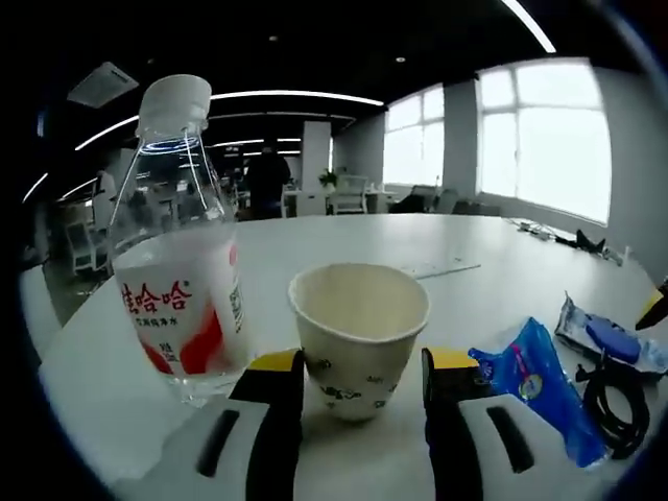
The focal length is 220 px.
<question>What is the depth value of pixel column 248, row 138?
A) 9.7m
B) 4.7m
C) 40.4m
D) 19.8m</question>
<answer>B</answer>
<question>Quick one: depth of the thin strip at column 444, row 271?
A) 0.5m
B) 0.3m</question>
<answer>B</answer>
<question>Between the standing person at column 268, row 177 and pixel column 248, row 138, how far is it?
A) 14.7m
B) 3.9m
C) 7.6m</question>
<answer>B</answer>
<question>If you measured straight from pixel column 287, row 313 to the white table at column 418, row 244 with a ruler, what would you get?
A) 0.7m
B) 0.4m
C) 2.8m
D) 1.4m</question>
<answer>B</answer>
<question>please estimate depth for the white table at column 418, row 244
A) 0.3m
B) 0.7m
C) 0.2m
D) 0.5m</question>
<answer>D</answer>
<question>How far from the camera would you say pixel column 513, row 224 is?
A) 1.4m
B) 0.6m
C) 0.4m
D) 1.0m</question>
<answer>D</answer>
